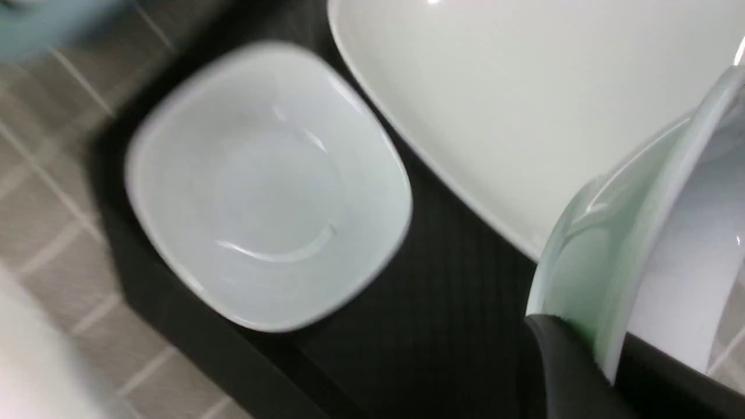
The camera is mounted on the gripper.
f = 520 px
Width-wise, the dish at pixel 270,191 comes in at 125 mm.
